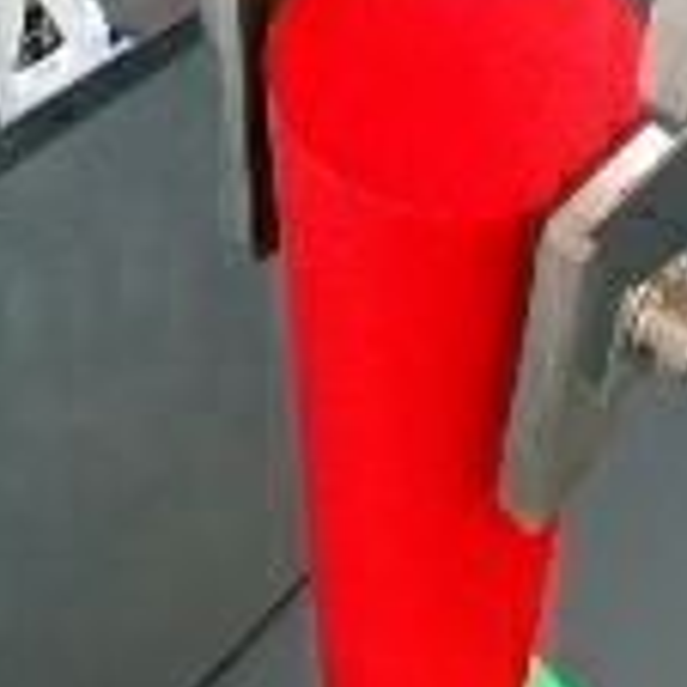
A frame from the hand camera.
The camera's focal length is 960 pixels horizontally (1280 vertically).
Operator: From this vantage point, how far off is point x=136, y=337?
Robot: 47.3 centimetres
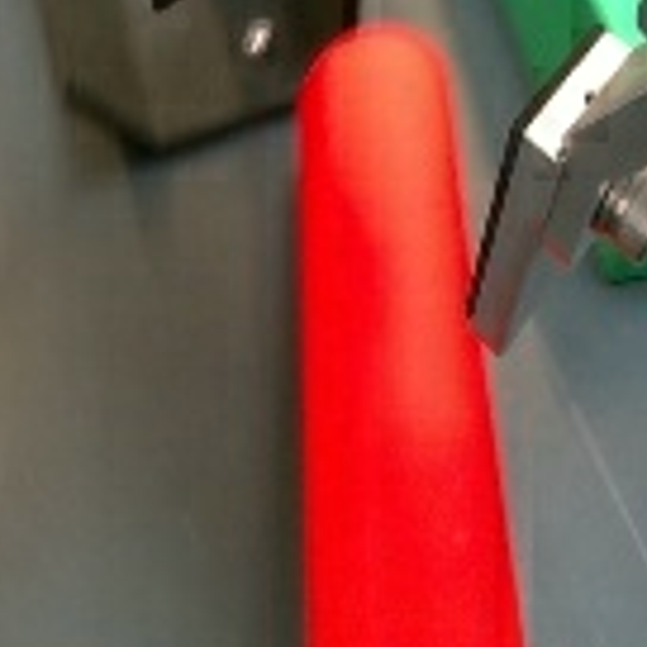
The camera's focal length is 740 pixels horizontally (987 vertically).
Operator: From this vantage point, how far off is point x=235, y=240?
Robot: 25.3 centimetres
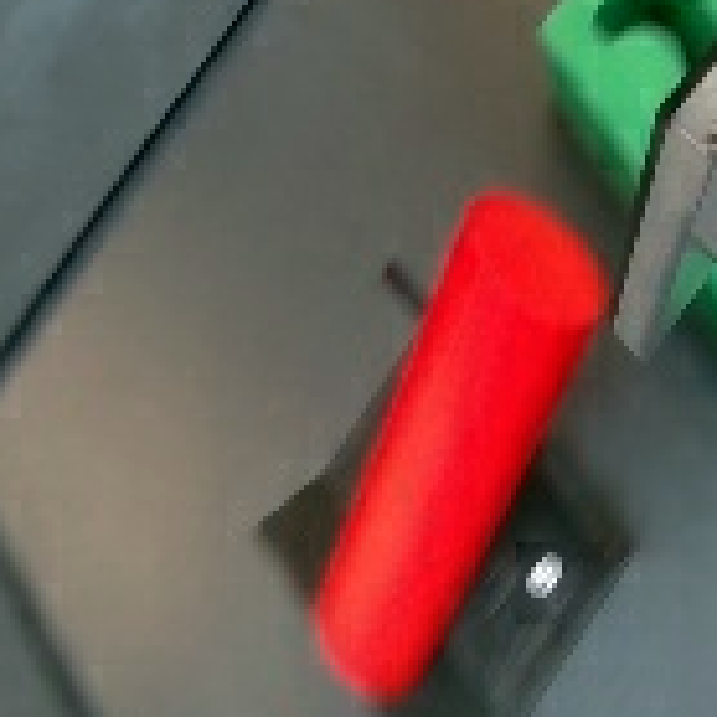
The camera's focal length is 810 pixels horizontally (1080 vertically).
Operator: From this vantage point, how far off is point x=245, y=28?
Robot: 43.4 centimetres
